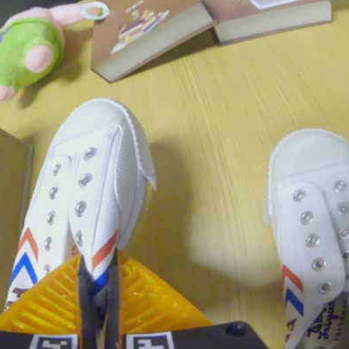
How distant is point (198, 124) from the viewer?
0.980 feet

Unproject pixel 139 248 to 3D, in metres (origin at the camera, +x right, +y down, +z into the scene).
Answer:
(-0.031, 0.084, 0.275)

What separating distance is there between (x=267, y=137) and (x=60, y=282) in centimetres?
23.4

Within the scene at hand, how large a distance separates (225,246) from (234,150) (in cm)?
10.3

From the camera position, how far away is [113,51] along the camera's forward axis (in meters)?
0.31

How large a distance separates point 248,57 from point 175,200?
8.08 inches

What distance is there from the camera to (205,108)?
30.3 centimetres

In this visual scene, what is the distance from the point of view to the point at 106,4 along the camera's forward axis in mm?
385

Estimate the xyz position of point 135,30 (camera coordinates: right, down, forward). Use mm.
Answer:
(-39, -198, 306)

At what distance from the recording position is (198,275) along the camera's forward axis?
250 mm

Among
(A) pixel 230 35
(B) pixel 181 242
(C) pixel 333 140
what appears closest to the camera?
(C) pixel 333 140

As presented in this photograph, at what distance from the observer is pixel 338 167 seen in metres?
0.19

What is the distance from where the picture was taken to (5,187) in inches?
11.40

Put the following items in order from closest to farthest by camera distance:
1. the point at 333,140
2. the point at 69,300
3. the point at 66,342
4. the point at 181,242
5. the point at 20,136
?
the point at 66,342, the point at 69,300, the point at 333,140, the point at 181,242, the point at 20,136

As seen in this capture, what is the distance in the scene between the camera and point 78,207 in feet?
0.47

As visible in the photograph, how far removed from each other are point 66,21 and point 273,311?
0.50m

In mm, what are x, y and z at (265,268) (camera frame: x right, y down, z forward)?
(85, 94, 236)

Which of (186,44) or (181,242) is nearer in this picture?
(181,242)

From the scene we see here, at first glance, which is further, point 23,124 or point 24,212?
point 23,124

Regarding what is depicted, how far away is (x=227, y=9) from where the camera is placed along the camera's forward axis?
302mm

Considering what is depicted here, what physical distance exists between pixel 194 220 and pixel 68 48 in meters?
0.38

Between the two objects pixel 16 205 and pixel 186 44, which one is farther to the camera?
pixel 186 44

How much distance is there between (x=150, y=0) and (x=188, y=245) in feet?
1.13
